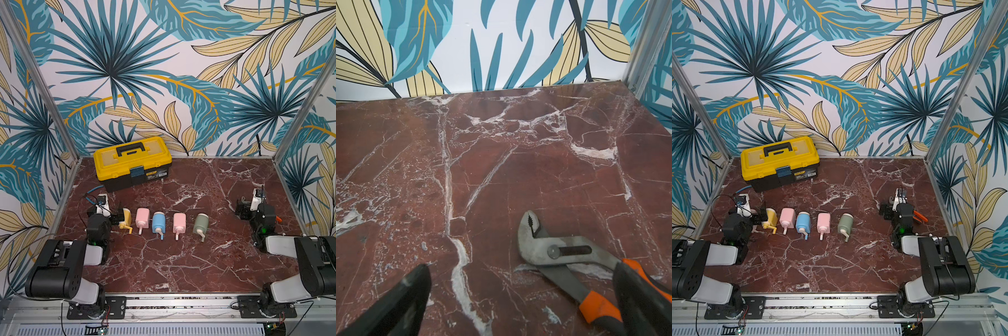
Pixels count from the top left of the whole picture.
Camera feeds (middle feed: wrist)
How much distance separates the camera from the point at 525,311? It's 157 mm away.
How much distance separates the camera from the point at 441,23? It's 352 mm away.
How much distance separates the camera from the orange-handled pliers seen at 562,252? It's 167 mm away.
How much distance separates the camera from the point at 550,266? It's 164 mm away.
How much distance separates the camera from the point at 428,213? It's 225 mm away.
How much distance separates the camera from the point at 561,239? It's 175 mm away.
